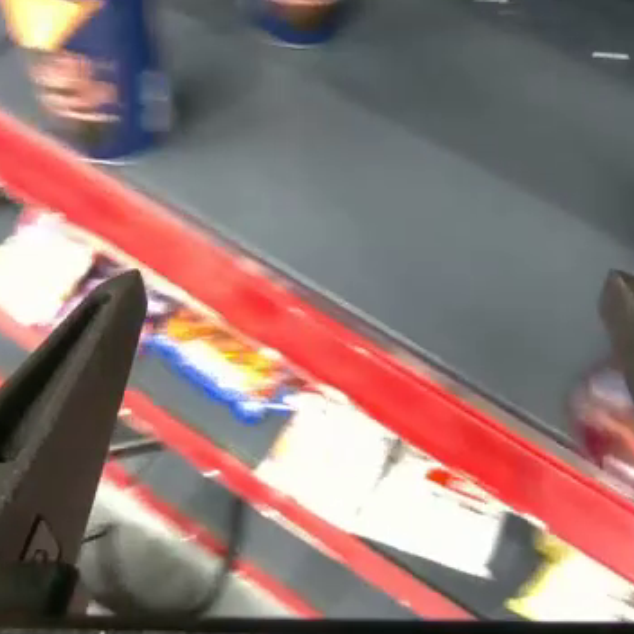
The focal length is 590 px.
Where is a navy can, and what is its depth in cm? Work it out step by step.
Location: (299, 13)
Edge pixels: (254, 17), (341, 17)
Apparent size = 341 − 254 = 87 px
Real size ≈ 5.9 cm
Depth = focal length × real size ÷ apparent size = 590 × 5.9 ÷ 87 = 40.0 cm
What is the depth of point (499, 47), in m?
0.42
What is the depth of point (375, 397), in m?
0.30
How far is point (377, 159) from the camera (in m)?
0.35
